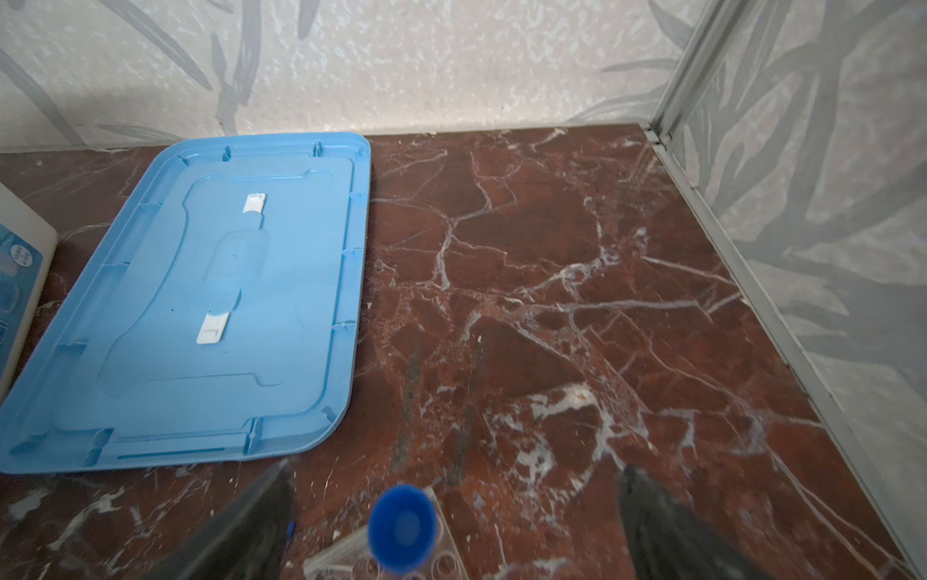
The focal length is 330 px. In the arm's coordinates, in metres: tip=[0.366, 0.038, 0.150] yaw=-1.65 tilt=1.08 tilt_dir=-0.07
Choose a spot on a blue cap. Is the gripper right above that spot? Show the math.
Blue cap: at (403, 518)
Where the gripper would land: (454, 510)
Offset right in the image ≈ -0.009 m
Offset up in the image ≈ -0.010 m
Image right, in the arm's axes = (cos(yaw), sin(yaw)) = (cos(-1.65), sin(-1.65)) = (-0.079, -0.997)
Image up, in the arm's axes = (-sin(yaw), cos(yaw)) = (0.997, -0.079)
Move = offset right × image right + offset up × image up = -0.009 × (-0.079, -0.997) + (-0.010) × (0.997, -0.079) = (-0.009, 0.010) m
New position = tip + move = (0.366, 0.038) + (-0.009, 0.010) = (0.357, 0.048) m
Distance to move = √((-0.009)² + 0.010²) = 0.013 m
Lined up (within 0.02 m)? 0.013 < 0.02, so yes
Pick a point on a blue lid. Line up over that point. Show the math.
Blue lid: at (191, 361)
Where the gripper would land: (454, 510)
Offset right in the image ≈ -0.209 m
Offset up in the image ≈ 0.097 m
Image right, in the arm's axes = (cos(yaw), sin(yaw)) = (cos(-1.65), sin(-1.65)) = (-0.079, -0.997)
Image up, in the arm's axes = (-sin(yaw), cos(yaw)) = (0.997, -0.079)
Move = offset right × image right + offset up × image up = -0.209 × (-0.079, -0.997) + 0.097 × (0.997, -0.079) = (0.113, 0.201) m
New position = tip + move = (0.366, 0.038) + (0.113, 0.201) = (0.479, 0.239) m
Distance to move = √(0.113² + 0.201²) = 0.231 m
Already lined up (within 0.02 m)? 0.231 ≥ 0.02, so no
